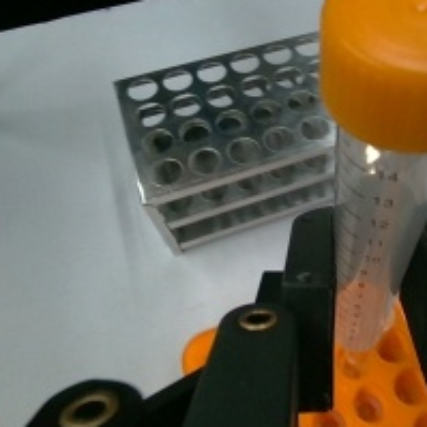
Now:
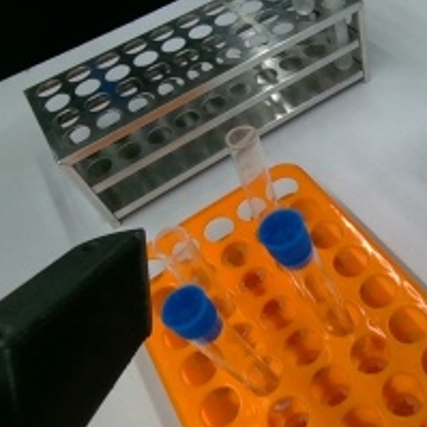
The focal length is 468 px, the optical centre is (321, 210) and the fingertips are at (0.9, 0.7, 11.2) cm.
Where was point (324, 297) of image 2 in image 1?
out of view
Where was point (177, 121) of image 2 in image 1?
[272, 168]
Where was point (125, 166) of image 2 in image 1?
[207, 208]
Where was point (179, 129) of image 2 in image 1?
[273, 179]
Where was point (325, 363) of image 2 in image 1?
out of view
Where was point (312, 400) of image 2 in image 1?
out of view
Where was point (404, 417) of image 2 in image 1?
out of view
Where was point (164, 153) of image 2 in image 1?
[250, 201]
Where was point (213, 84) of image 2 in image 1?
[324, 147]
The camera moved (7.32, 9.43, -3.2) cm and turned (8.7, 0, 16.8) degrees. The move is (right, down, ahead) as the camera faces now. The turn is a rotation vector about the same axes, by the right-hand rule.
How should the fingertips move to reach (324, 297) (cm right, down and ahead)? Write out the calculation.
Match in image 1: out of view, so can't triangulate
Estimated depth: about 20.5 cm
Right of the camera = (x - centre x) * depth / focal length = (324 - 321) * 20.5 / 468 = 0.1 cm
Down from the camera = (y - centre y) * depth / focal length = (297 - 210) * 20.5 / 468 = 3.8 cm
Offset = (right, down, depth) - fingertips = (0.1, 3.8, 20.5) - (0.9, 0.7, 11.2) = (-0.8, 3.1, 9.3) cm
Between the fingers? no
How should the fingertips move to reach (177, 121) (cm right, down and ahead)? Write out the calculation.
Match in image 1: (272, 168)
Lens distortion: small
With the camera's turn undone = (272, 168) rotated by (-8.7, 0, -16.8) degrees = (272, 254)
Parallax in y = 254 - 121 = 133 px
Pixels from centre = 254 - 210 = 44 px
Depth = (focal length * move down - pixels from centre * move ahead) / parallax = (468 * 9.43 - 44 * (-3.2)) / 133 = (4413.24 - (-140.8)) / 133 = 4554.04 / 133 = 34.2 cm
Right of the camera = (x - centre x) * depth / focal length = (177 - 321) * 34.2 / 468 = -10.5 cm
Down from the camera = (y - centre y) * depth / focal length = (121 - 210) * 34.2 / 468 = -6.5 cm
Offset = (right, down, depth) - fingertips = (-10.5, -6.5, 34.2) - (0.9, 0.7, 11.2) = (-11.4, -7.2, 23.0) cm
Between the fingers? no
